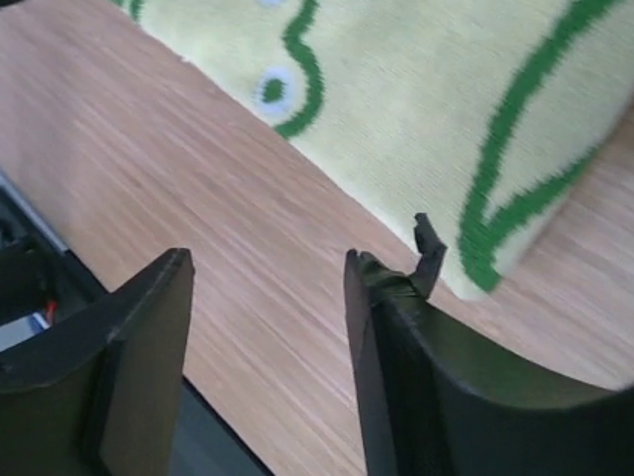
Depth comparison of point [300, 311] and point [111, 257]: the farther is point [111, 257].
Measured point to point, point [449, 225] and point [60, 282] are 38.8 cm apart.
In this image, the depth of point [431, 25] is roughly 18.8 cm.
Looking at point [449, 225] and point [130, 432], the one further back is point [449, 225].
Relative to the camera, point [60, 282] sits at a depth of 48.8 cm.
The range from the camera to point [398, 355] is 9.4 cm.
